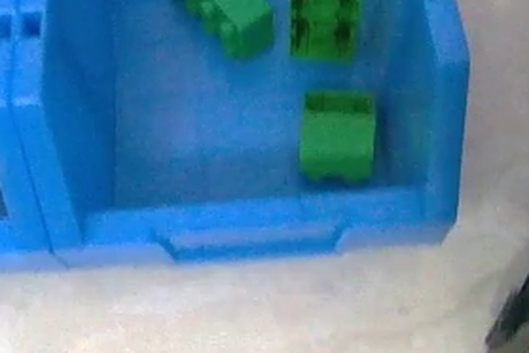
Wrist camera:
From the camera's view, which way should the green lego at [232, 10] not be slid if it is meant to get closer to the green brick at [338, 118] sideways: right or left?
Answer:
Left
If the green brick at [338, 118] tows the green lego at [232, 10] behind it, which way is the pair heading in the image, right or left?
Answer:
Right
